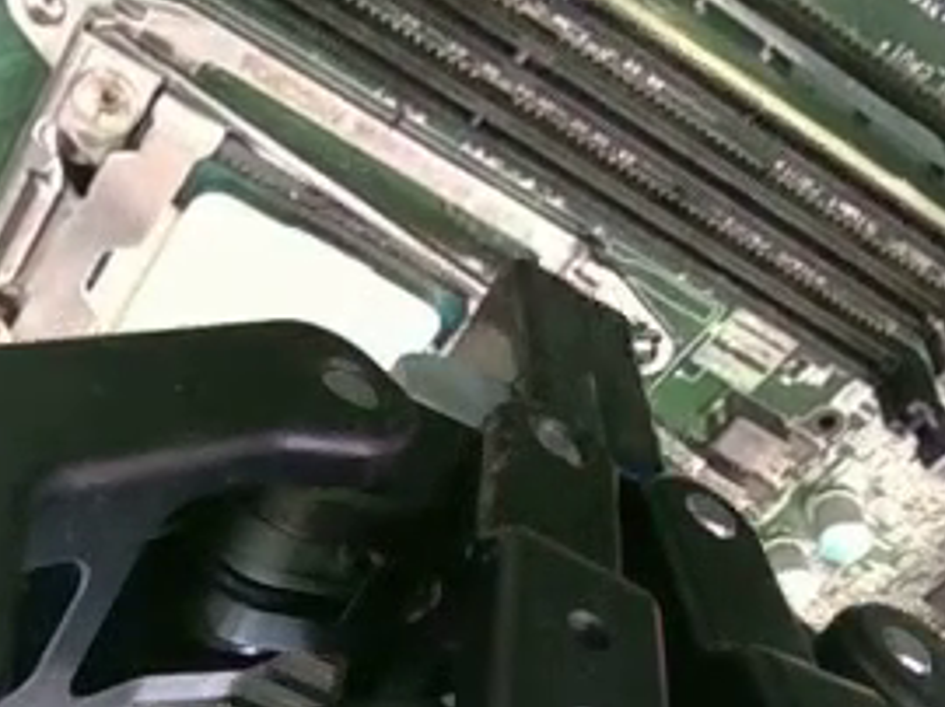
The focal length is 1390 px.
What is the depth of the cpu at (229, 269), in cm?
19.1
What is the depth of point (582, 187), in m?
0.19
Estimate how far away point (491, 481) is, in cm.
11.2
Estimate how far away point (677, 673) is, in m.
0.11
